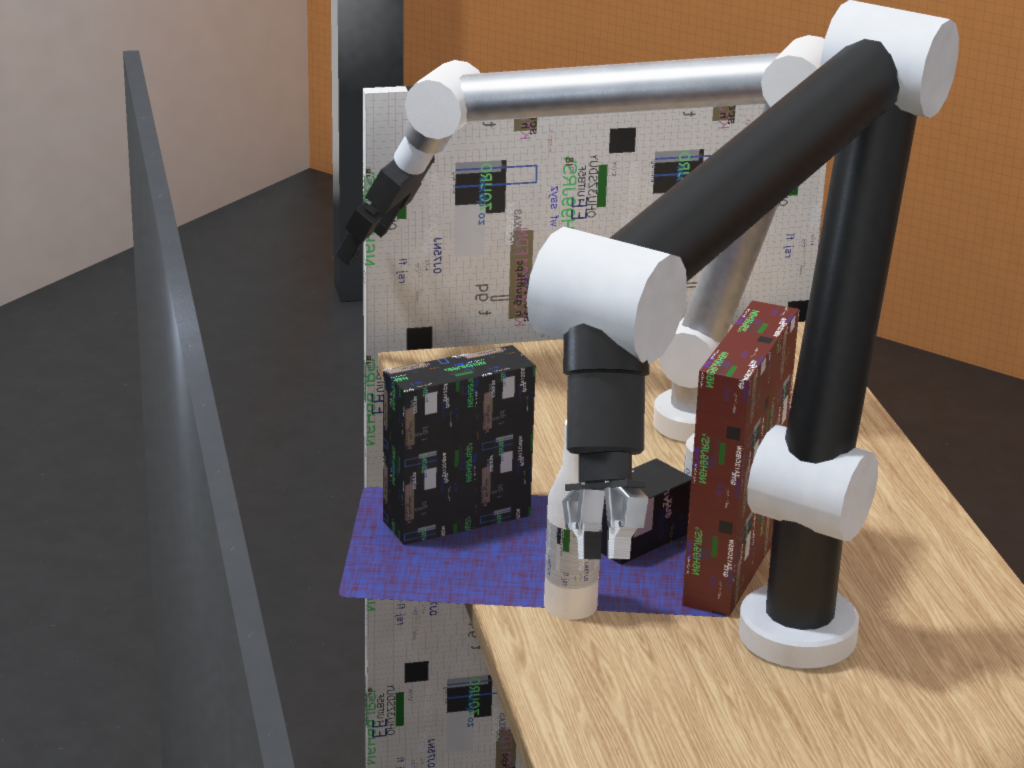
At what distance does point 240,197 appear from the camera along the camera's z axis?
5755mm

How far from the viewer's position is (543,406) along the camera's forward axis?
2911 millimetres

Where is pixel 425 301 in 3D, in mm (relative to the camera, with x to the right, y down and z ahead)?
(-120, -115, 3071)

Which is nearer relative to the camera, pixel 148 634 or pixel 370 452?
pixel 370 452

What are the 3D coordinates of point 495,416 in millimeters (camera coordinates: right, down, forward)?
(-19, 38, 2568)

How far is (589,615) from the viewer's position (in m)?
2.463

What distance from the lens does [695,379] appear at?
279.1 cm

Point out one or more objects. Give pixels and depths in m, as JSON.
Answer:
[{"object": "box", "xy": [457, 443], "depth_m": 2.560}]

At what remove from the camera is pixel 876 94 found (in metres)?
2.141

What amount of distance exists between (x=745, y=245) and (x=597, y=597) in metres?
0.507

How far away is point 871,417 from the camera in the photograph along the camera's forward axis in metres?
2.908

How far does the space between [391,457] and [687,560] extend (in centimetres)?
37.0

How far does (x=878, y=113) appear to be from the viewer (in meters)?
2.157

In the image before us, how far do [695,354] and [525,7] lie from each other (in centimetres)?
273.1

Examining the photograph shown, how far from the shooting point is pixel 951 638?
8.013ft

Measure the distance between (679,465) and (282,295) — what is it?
8.474 feet

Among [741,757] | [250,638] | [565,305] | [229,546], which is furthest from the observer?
[741,757]

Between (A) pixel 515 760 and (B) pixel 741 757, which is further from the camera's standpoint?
(A) pixel 515 760
